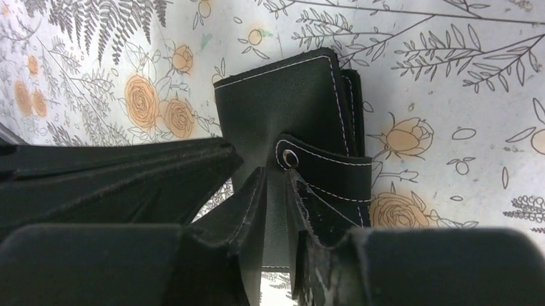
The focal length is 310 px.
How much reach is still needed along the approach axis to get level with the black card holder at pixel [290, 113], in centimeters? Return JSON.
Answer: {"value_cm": 2.0}
